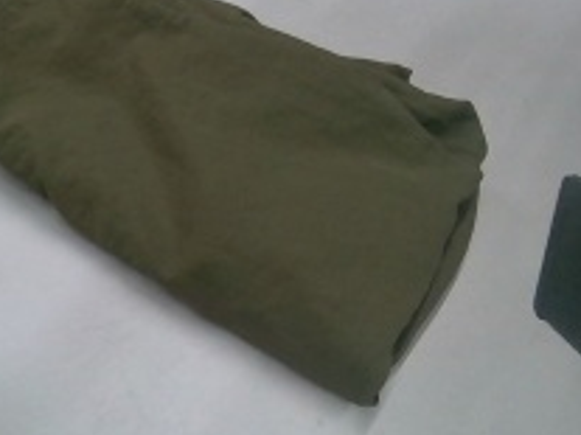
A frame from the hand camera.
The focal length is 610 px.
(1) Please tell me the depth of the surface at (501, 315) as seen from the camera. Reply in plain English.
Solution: Roughly 289 mm.
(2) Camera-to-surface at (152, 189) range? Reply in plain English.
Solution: The surface at (152, 189) sits about 249 mm away.
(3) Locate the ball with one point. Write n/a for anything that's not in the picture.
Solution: n/a
